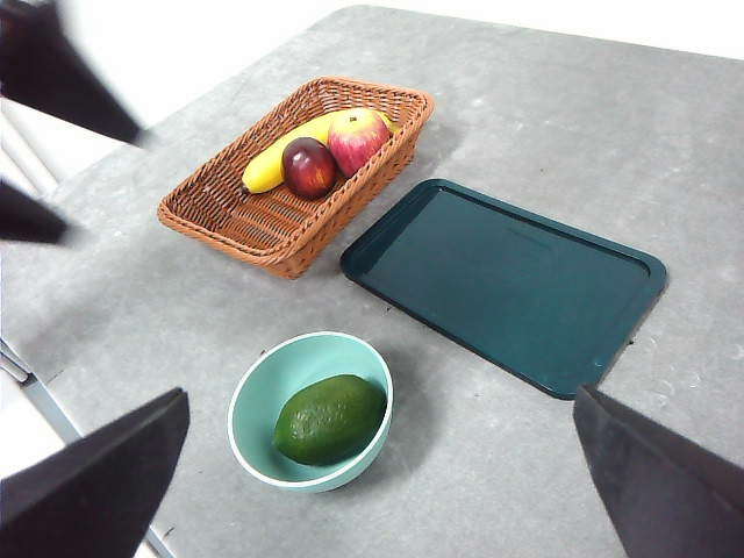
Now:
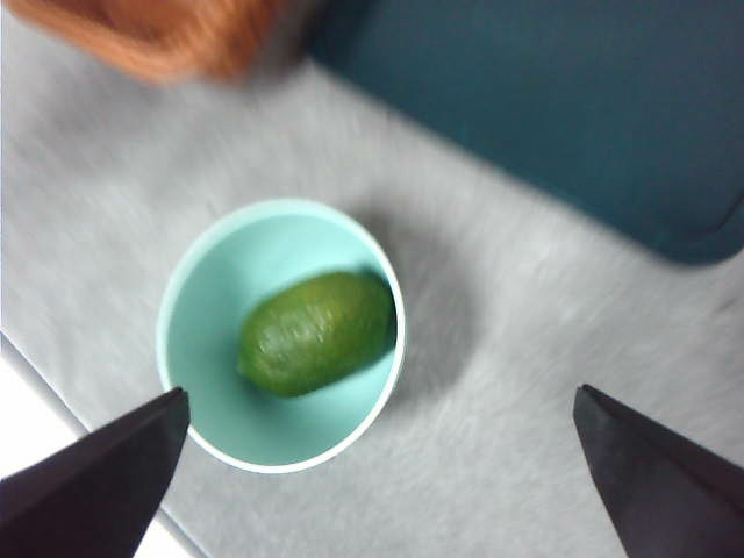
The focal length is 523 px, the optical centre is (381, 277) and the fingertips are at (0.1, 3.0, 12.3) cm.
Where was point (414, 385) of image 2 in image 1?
[390, 468]
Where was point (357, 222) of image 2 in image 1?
[368, 343]
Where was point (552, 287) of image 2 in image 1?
[484, 407]
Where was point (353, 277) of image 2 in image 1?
[361, 378]
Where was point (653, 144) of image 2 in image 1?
[543, 329]
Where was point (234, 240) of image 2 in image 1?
[286, 351]
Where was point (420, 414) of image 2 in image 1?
[393, 488]
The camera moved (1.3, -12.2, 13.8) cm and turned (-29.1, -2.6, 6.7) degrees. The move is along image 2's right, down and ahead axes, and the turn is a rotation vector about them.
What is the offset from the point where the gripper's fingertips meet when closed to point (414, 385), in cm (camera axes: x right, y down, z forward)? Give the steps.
Same point in image 1: (390, 468)
Lens distortion: small
Corrected for the turn = (390, 468) rotated by (29.1, 2.6, -6.7) degrees = (419, 191)
Shift in y = 191 - 385 = -194 px
Pixels from centre = 191 - 277 = -86 px
Depth = (focal length * move down - pixels from centre * move ahead) / shift = (523 * (-12.2) - (-86) * 13.8) / (-194) = (-6380.6 - (-1186.8)) / (-194) = -5193.8 / (-194) = 26.8 cm
Right of the camera = (x - centre x) * depth / focal length = (414 - 381) * 26.8 / 523 = 1.7 cm
Down from the camera = (y - centre y) * depth / focal length = (385 - 277) * 26.8 / 523 = 5.5 cm
Offset = (right, down, depth) - fingertips = (1.7, 5.5, 26.8) - (0.1, 3.0, 12.3) = (1.6, 2.5, 14.5) cm
Between the fingers? no
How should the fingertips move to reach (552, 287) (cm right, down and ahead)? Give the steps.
Same point in image 1: (484, 407)
Lens distortion: small
Corrected for the turn = (484, 407) rotated by (29.1, 2.6, -6.7) degrees = (509, 121)
Shift in y = 121 - 287 = -166 px
Pixels from centre = 121 - 277 = -156 px
Depth = (focal length * move down - pixels from centre * move ahead) / shift = (523 * (-12.2) - (-156) * 13.8) / (-166) = (-6380.6 - (-2152.8)) / (-166) = -4227.8 / (-166) = 25.5 cm
Right of the camera = (x - centre x) * depth / focal length = (552 - 381) * 25.5 / 523 = 8.3 cm
Down from the camera = (y - centre y) * depth / focal length = (287 - 277) * 25.5 / 523 = 0.5 cm
Offset = (right, down, depth) - fingertips = (8.3, 0.5, 25.5) - (0.1, 3.0, 12.3) = (8.2, -2.5, 13.2) cm
Between the fingers? no
